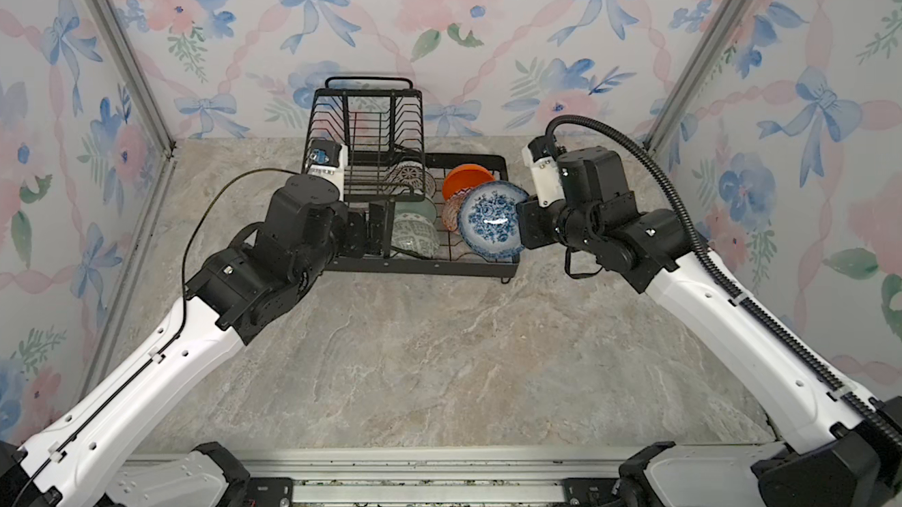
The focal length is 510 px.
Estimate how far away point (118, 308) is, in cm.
98.8
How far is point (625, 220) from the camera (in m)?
0.575
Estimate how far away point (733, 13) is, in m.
0.969
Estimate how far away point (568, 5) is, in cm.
100.1
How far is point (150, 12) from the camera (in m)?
1.000
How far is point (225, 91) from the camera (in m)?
1.151
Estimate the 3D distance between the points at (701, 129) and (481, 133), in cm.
47.3
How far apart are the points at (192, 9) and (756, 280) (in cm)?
118.2
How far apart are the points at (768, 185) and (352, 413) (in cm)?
82.9
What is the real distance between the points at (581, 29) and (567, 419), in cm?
74.5
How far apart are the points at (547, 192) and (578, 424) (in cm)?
41.9
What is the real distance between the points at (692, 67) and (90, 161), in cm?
123.0
